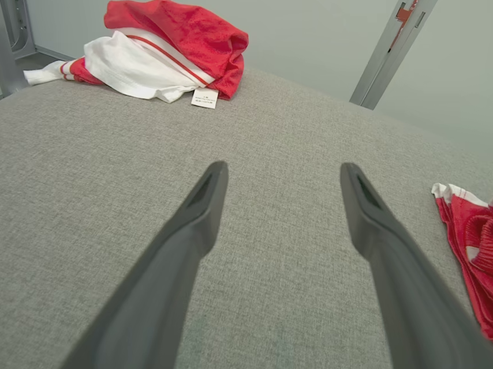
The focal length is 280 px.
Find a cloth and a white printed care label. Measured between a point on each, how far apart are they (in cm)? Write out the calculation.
Cloth: pixel (171, 51), depth ≈ 30.7 cm
White printed care label: pixel (204, 95), depth ≈ 31.5 cm
Offset across the image ≈ 5.8 cm
Depth offset = 31.5 − 30.7 = 0.8 cm
Straight-line distance = √(offset across the image² + depth offset²) = √(5.8² + 0.8²) = 5.9 cm
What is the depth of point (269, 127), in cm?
30.8
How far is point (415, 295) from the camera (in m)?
0.06
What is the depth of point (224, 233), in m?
0.20
